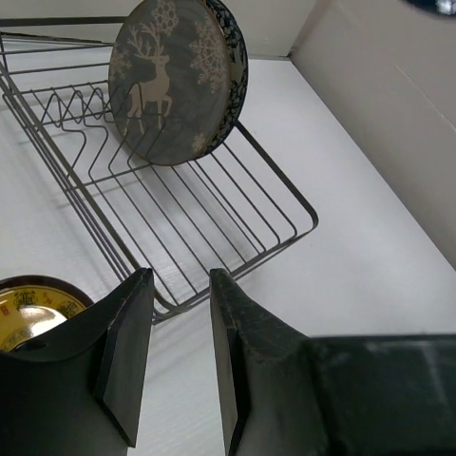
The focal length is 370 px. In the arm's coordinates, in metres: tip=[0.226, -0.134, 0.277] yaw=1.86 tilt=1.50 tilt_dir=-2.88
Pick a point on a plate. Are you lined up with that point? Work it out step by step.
Plate: pixel (178, 62)
Spot straight below the gripper: (85, 400)
Gap right in the picture ≈ 0.032 m
Gap up in the picture ≈ 0.367 m
Picture right, in the arm's axes = (cos(yaw), sin(yaw)) = (cos(1.86), sin(1.86)) = (-0.285, 0.958)
Picture up, in the arm's axes = (-sin(yaw), cos(yaw)) = (-0.958, -0.285)
Move = gap right × picture right + gap up × picture up = 0.032 × (-0.285, 0.958) + 0.367 × (-0.958, -0.285) = (-0.361, -0.074) m
Goal = tip + move = (0.226, -0.134) + (-0.361, -0.074) = (-0.135, -0.208) m
Length of the move = √((-0.361)² + (-0.074)²) = 0.369 m
Lined up (within 0.02 m)? 0.369 ≥ 0.02, so no
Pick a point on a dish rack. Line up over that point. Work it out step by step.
Dish rack: pixel (226, 209)
Spot straight below the gripper: (85, 400)
Gap right in the picture ≈ 0.164 m
Gap up in the picture ≈ 0.281 m
Picture right, in the arm's axes = (cos(yaw), sin(yaw)) = (cos(1.86), sin(1.86)) = (-0.285, 0.958)
Picture up, in the arm's axes = (-sin(yaw), cos(yaw)) = (-0.958, -0.285)
Move = gap right × picture right + gap up × picture up = 0.164 × (-0.285, 0.958) + 0.281 × (-0.958, -0.285) = (-0.316, 0.077) m
Goal = tip + move = (0.226, -0.134) + (-0.316, 0.077) = (-0.090, -0.057) m
Length of the move = √((-0.316)² + 0.077²) = 0.325 m
Lined up before moving (within 0.02 m)? 0.325 ≥ 0.02, so no
